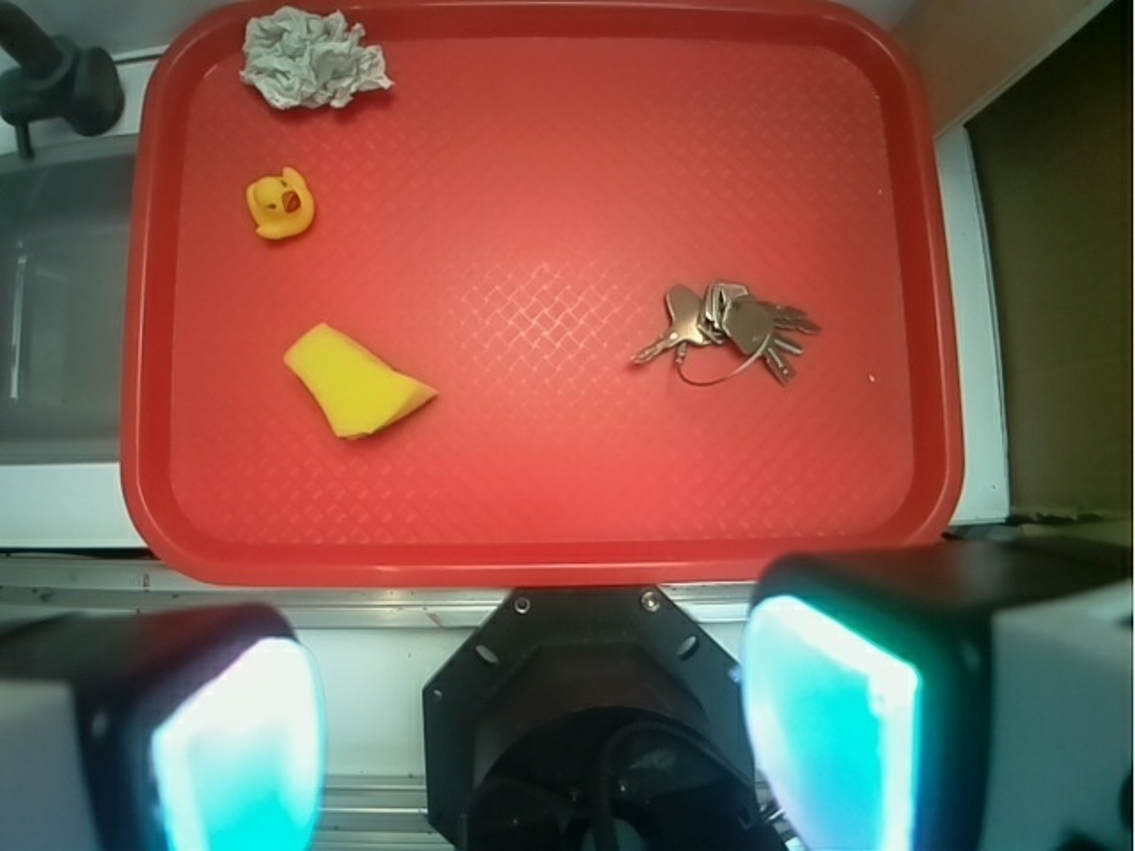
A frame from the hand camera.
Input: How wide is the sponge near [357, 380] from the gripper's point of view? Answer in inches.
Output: I'd say 1.4 in.
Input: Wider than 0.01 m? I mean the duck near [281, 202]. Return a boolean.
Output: true
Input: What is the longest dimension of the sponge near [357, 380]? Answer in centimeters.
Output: About 5.8 cm, I think.
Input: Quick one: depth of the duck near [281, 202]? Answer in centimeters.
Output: Estimated at 27.2 cm.
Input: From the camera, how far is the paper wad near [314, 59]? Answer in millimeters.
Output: Its depth is about 263 mm.
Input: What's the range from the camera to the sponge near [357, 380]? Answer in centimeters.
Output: 26.2 cm, roughly.
